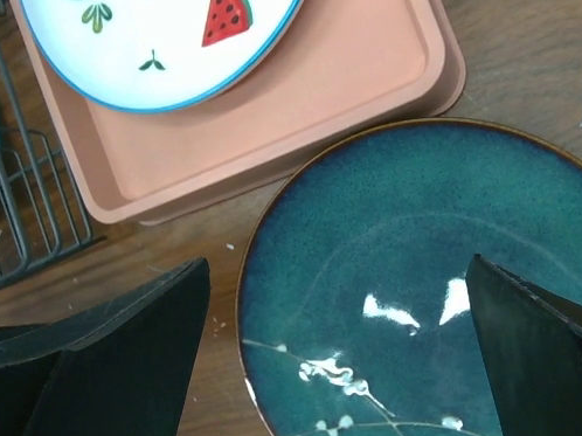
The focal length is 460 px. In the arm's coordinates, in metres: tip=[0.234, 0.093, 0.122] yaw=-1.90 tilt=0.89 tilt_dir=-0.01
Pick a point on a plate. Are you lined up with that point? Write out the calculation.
Plate: pixel (367, 380)
Going straight down, the gripper lands at: (405, 240)
Offset right in the image ≈ -0.022 m
Offset up in the image ≈ -0.080 m
Image right, in the arm's axes = (cos(yaw), sin(yaw)) = (cos(-1.90), sin(-1.90)) = (-0.323, -0.946)
Image up, in the arm's axes = (-sin(yaw), cos(yaw)) = (0.946, -0.323)
Move = offset right · image right + offset up · image up = -0.022 · (-0.323, -0.946) + (-0.080) · (0.946, -0.323) = (-0.069, 0.047) m
Target = tip + move = (0.234, 0.093) + (-0.069, 0.047) = (0.165, 0.140) m
Length of the move = √((-0.069)² + 0.047²) = 0.083 m
Lined up (within 0.02 m)? 0.083 ≥ 0.02, so no
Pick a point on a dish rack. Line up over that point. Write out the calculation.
Dish rack: pixel (34, 223)
Going straight down, the gripper lands at: (405, 240)
Offset right in the image ≈ -0.286 m
Offset up in the image ≈ 0.002 m
Image right, in the arm's axes = (cos(yaw), sin(yaw)) = (cos(-1.90), sin(-1.90)) = (-0.323, -0.946)
Image up, in the arm's axes = (-sin(yaw), cos(yaw)) = (0.946, -0.323)
Move = offset right · image right + offset up · image up = -0.286 · (-0.323, -0.946) + 0.002 · (0.946, -0.323) = (0.094, 0.270) m
Target = tip + move = (0.234, 0.093) + (0.094, 0.270) = (0.328, 0.363) m
Length of the move = √(0.094² + 0.270²) = 0.286 m
Lined up already (within 0.02 m)? 0.286 ≥ 0.02, so no
